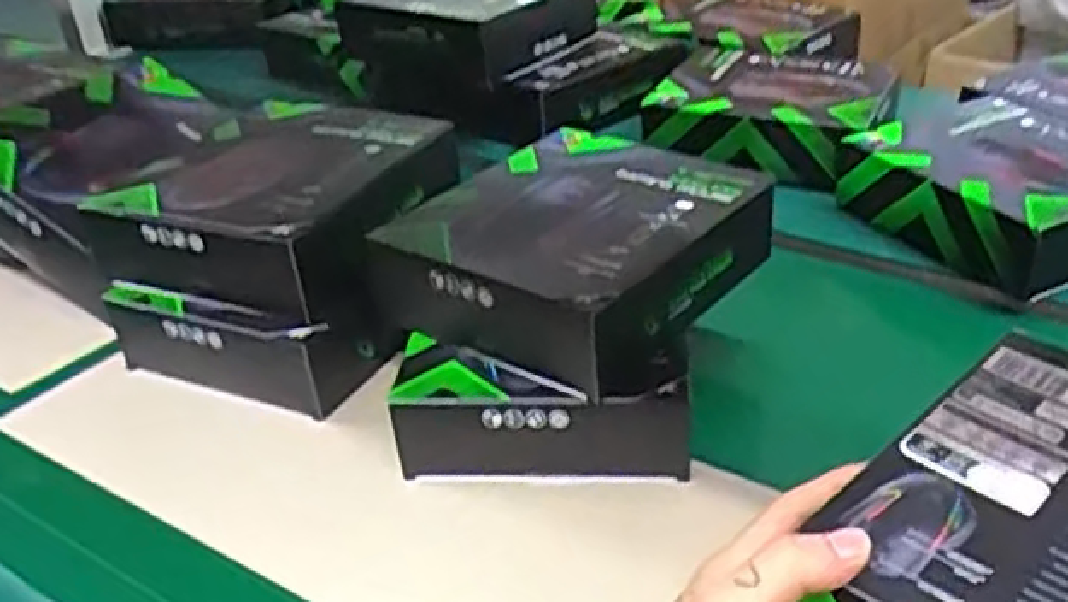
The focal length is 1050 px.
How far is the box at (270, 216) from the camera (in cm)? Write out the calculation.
Opposite edges: (86, 237), (460, 175)
Actual span ~ 24.4 cm
Apparent span = sqrt((460 - 86)**2 + (237 - 175)**2) = 379 px
Distance from the camera = focal length * actual span / apparent span = 1050 * 24.4 / 379 = 67.6 cm
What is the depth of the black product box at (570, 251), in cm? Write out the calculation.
Opposite edges: (393, 219), (720, 300)
Actual span ~ 19.6 cm
Apparent span = sqrt((720 - 393)**2 + (300 - 219)**2) = 337 px
Distance from the camera = focal length * actual span / apparent span = 1050 * 19.6 / 337 = 61.1 cm
